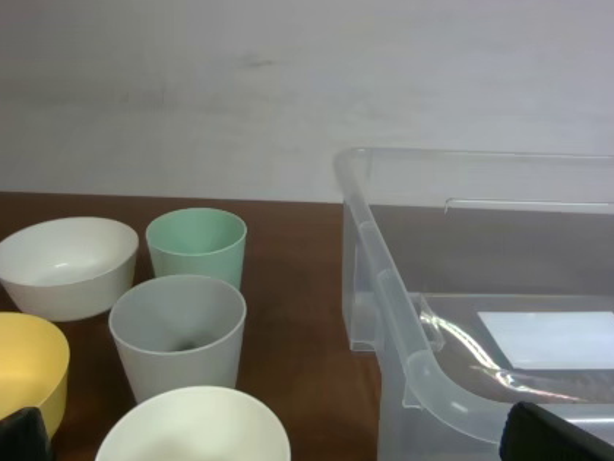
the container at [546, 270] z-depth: 42.8 centimeters
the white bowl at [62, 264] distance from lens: 44.9 centimeters
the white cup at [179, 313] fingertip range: 22.6 centimeters
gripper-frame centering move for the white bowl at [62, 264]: Left: 21.0 centimeters, down: 12.6 centimeters
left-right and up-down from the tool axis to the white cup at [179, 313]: Left: 6.8 centimeters, down: 9.5 centimeters
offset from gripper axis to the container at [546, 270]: Right: 23.9 centimeters, down: 12.2 centimeters
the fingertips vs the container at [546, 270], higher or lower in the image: Lower
